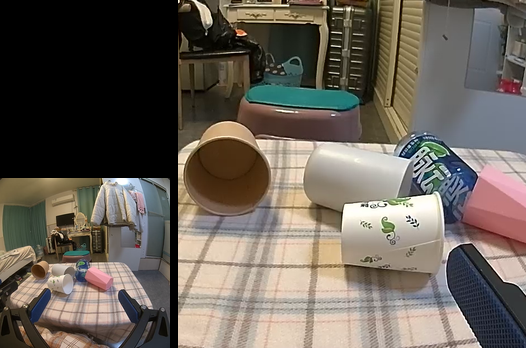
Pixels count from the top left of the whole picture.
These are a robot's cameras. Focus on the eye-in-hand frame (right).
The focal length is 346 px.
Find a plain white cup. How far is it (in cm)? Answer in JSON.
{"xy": [357, 177], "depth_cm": 34.2}
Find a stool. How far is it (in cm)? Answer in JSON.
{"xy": [301, 112], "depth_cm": 85.0}
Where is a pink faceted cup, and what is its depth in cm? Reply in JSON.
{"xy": [511, 207], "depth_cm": 29.6}
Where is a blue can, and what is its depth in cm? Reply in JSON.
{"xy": [438, 176], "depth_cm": 33.7}
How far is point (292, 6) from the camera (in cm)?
228.0
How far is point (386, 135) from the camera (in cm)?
197.9
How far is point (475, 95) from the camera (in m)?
1.287
